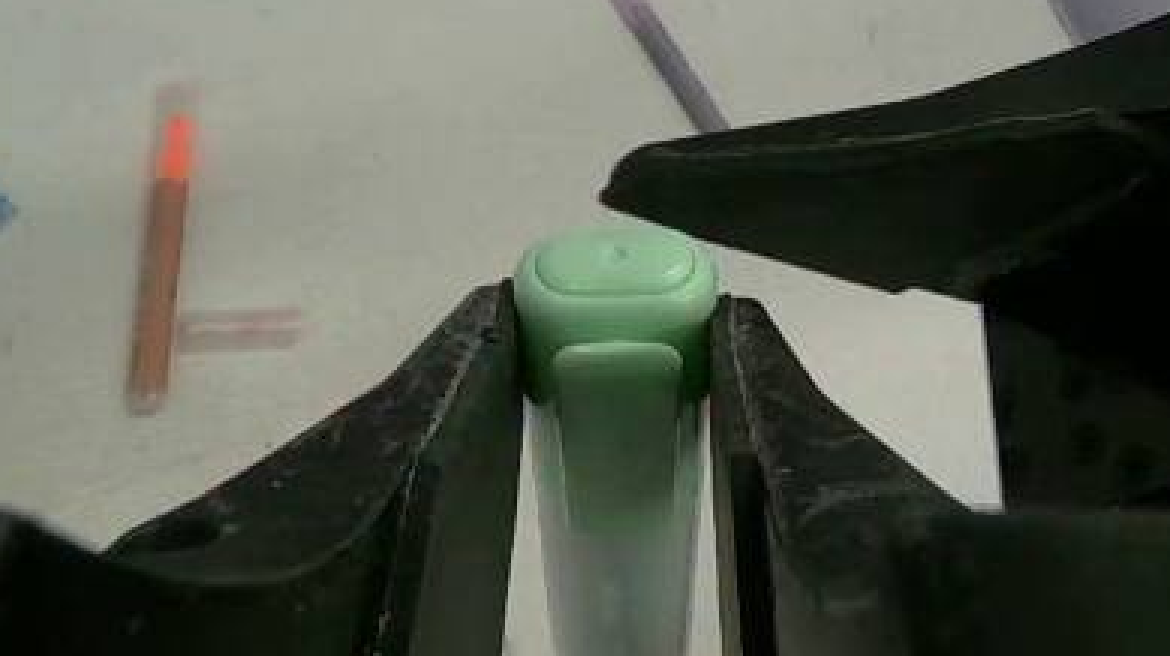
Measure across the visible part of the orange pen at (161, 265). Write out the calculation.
Actual span ≈ 12.2 cm
Endpoints: (146, 415), (181, 85)
Span in pixels = sqrt((181 - 146)^2 + (415 - 85)^2) = 332 px
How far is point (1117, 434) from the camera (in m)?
0.178
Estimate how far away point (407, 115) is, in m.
0.480
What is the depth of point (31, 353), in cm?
37.7
